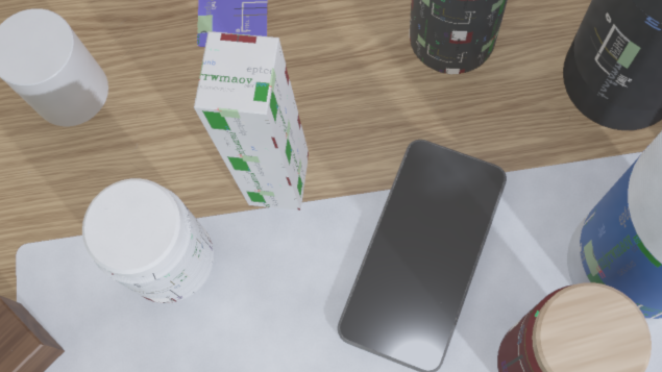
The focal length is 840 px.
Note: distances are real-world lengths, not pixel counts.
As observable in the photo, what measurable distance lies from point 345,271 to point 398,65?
16.3 cm

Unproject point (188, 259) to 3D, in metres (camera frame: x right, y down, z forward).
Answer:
(-0.090, 0.046, 0.534)

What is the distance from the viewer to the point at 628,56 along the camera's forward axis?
0.516m

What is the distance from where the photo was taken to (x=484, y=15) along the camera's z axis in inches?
21.47

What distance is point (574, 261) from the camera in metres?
0.564

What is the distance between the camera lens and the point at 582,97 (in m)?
0.601

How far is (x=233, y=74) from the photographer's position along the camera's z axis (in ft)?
1.435

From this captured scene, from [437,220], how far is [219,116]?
21.0 centimetres

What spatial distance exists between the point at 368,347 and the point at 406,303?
3.9 cm

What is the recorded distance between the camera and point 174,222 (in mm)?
507

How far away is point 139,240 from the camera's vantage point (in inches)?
19.90

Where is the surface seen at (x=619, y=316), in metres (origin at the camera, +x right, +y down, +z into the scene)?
(0.149, 0.067, 0.432)

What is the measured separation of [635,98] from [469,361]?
209 millimetres

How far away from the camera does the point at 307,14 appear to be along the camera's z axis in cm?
65.6

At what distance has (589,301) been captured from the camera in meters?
0.435

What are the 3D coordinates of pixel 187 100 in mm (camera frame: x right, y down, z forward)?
(-109, -65, 640)
